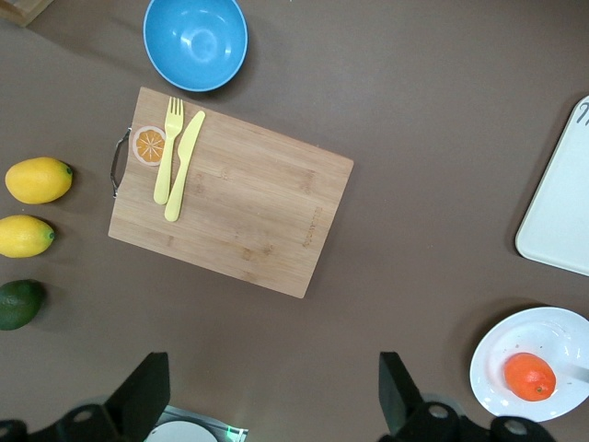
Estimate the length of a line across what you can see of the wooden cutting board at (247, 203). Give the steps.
Actual span ~ 32.2 cm
Edge pixels: (127, 160), (327, 232)
Apparent span = sqrt((327 - 127)**2 + (232 - 160)**2) = 213 px
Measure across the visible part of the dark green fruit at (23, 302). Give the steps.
Actual span ~ 7.2 cm
Edge pixels: (23, 280), (23, 326)
Apparent span = 326 - 280 = 46 px
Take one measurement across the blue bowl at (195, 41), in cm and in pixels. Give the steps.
Actual span ~ 13.3 cm
Edge pixels: (144, 46), (247, 46)
Apparent span = 247 - 144 = 103 px
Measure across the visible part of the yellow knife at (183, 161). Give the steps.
Actual span ~ 16.6 cm
Edge pixels: (168, 220), (196, 114)
Apparent span = sqrt((196 - 168)**2 + (220 - 114)**2) = 110 px
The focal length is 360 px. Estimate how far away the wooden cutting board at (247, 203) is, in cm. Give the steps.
Distance from the camera = focal length * actual span / apparent span = 360 * 32.2 / 213 = 54.4 cm
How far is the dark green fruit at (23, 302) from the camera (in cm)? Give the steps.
Distance from the camera = focal length * actual span / apparent span = 360 * 7.2 / 46 = 56.3 cm
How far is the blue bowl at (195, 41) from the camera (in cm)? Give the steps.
Distance from the camera = focal length * actual span / apparent span = 360 * 13.3 / 103 = 46.5 cm
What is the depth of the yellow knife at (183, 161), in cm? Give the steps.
Distance from the camera = focal length * actual span / apparent span = 360 * 16.6 / 110 = 54.3 cm
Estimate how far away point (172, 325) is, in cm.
61.4
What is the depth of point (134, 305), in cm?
60.6
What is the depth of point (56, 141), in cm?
54.2
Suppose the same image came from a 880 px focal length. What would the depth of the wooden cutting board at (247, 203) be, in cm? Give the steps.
Distance from the camera = focal length * actual span / apparent span = 880 * 32.2 / 213 = 133.0 cm
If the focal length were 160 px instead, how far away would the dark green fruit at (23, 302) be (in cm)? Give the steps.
Distance from the camera = focal length * actual span / apparent span = 160 * 7.2 / 46 = 25.0 cm
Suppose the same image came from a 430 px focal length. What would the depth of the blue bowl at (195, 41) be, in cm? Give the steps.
Distance from the camera = focal length * actual span / apparent span = 430 * 13.3 / 103 = 55.5 cm
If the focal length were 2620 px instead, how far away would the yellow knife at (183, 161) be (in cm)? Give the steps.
Distance from the camera = focal length * actual span / apparent span = 2620 * 16.6 / 110 = 395.4 cm
